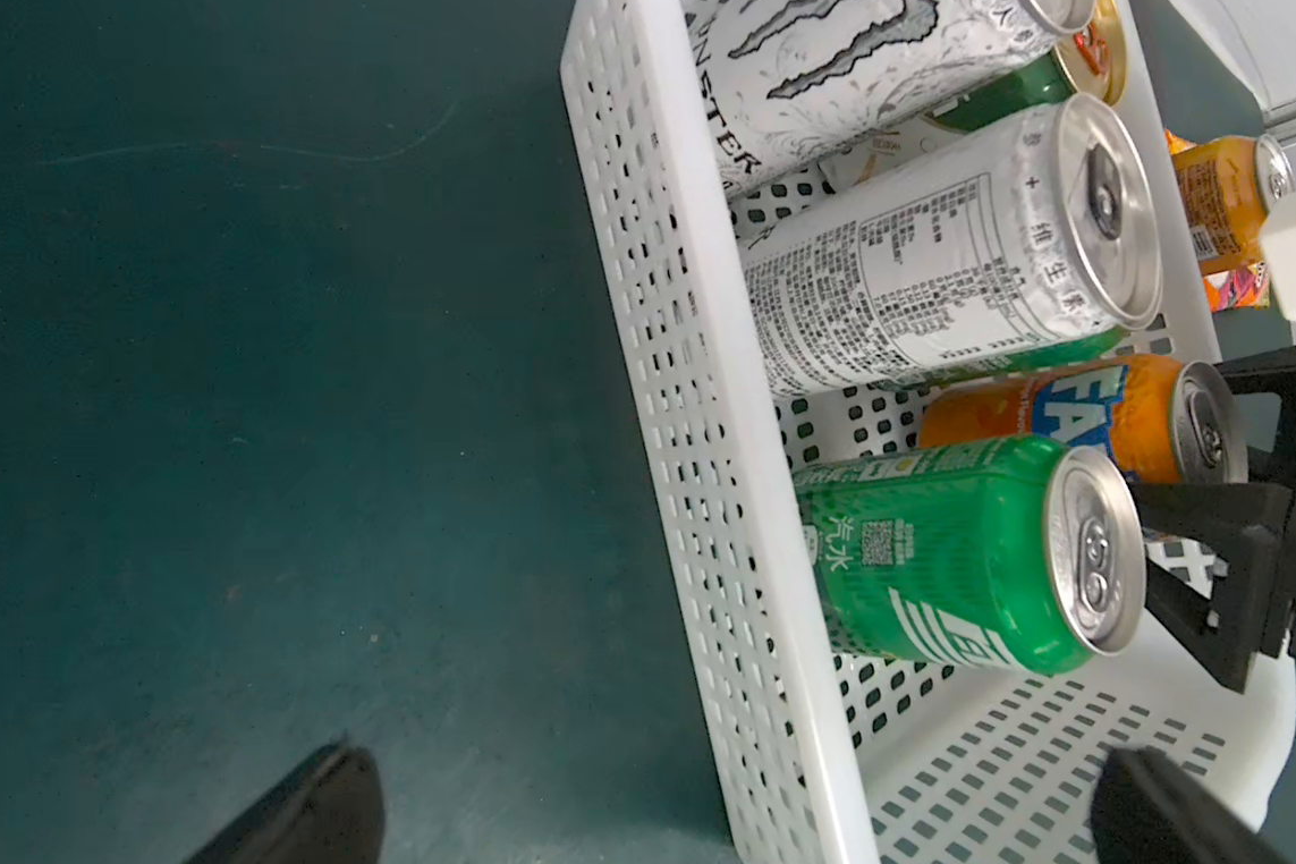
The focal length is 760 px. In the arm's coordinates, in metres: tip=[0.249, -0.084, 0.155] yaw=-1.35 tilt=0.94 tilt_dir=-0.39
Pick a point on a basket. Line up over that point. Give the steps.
Basket: at (905, 777)
Where the gripper would land: (407, 673)
Offset right in the image ≈ 0.184 m
Offset up in the image ≈ -0.047 m
Image right, in the arm's axes = (cos(yaw), sin(yaw)) = (cos(-1.35), sin(-1.35)) = (0.219, -0.976)
Image up, in the arm's axes = (-sin(yaw), cos(yaw)) = (0.976, 0.219)
Move = offset right × image right + offset up × image up = 0.184 × (0.219, -0.976) + (-0.047) × (0.976, 0.219) = (-0.006, -0.190) m
New position = tip + move = (0.249, -0.084) + (-0.006, -0.190) = (0.243, -0.274) m
Distance to move = √((-0.006)² + (-0.190)²) = 0.190 m
Lined up before the move (within 0.02 m)? 0.190 ≥ 0.02, so no
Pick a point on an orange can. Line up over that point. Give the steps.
Orange can: at (1148, 408)
Where the gripper would land: (407, 673)
Offset right in the image ≈ 0.195 m
Offset up in the image ≈ 0.074 m
Image right, in the arm's axes = (cos(yaw), sin(yaw)) = (cos(-1.35), sin(-1.35)) = (0.219, -0.976)
Image up, in the arm's axes = (-sin(yaw), cos(yaw)) = (0.976, 0.219)
Move = offset right × image right + offset up × image up = 0.195 × (0.219, -0.976) + 0.074 × (0.976, 0.219) = (0.115, -0.174) m
New position = tip + move = (0.249, -0.084) + (0.115, -0.174) = (0.364, -0.258) m
Distance to move = √(0.115² + (-0.174)²) = 0.209 m
Lined up before the move (within 0.02 m)? 0.209 ≥ 0.02, so no
